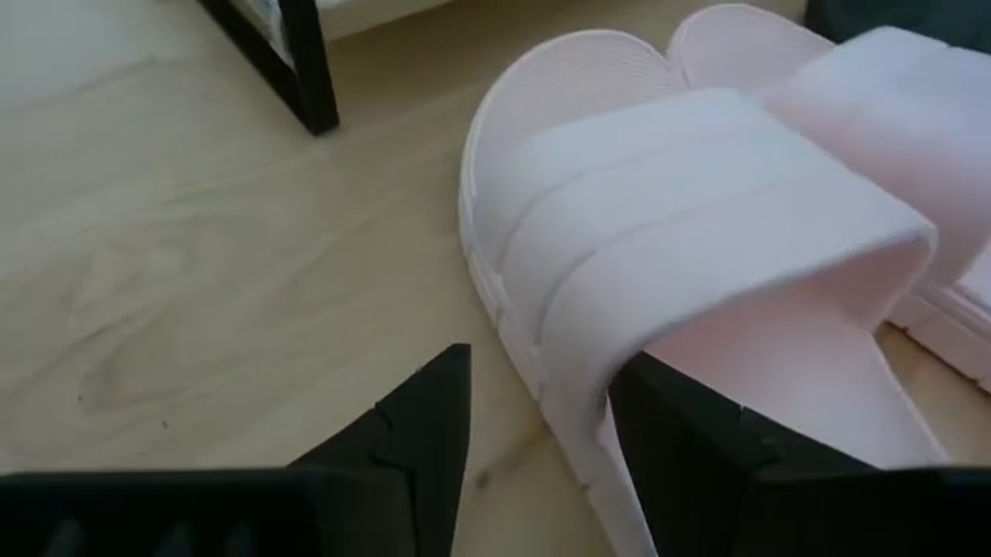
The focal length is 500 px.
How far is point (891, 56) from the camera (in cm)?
17.2
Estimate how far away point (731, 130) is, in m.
0.131
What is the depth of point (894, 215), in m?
0.112
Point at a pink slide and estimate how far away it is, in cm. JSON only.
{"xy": [675, 237], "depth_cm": 10.8}
